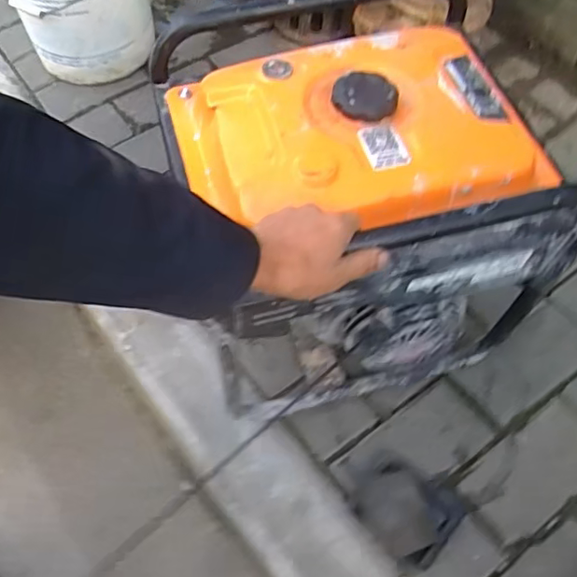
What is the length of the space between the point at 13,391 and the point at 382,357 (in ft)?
2.450

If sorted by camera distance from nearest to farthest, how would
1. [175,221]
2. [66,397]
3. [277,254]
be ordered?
[175,221] → [277,254] → [66,397]

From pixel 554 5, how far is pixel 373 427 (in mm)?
1096

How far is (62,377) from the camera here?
1.123 meters

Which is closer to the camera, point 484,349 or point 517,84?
point 484,349

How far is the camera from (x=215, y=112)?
0.662 meters

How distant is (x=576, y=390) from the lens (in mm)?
979

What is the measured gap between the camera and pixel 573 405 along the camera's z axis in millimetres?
969

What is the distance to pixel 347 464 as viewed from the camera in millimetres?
902

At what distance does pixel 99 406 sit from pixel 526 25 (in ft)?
4.320

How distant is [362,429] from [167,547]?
392 mm

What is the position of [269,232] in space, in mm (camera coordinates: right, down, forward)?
(-17, -47, 491)

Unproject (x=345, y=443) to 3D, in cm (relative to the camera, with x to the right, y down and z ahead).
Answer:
(9.0, 24.5, 91.7)

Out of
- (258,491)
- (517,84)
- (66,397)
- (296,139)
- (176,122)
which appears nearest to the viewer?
(296,139)

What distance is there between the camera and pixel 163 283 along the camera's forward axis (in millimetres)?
381

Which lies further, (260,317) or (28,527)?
(28,527)

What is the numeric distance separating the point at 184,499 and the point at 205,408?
8.61 inches

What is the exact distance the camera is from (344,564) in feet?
2.717

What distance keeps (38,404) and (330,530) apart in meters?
0.617

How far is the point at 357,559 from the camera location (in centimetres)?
83.0

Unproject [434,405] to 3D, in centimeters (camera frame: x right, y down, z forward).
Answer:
(23.6, 19.0, 95.2)

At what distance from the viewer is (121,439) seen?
3.509 feet

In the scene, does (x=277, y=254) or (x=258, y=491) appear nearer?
(x=277, y=254)
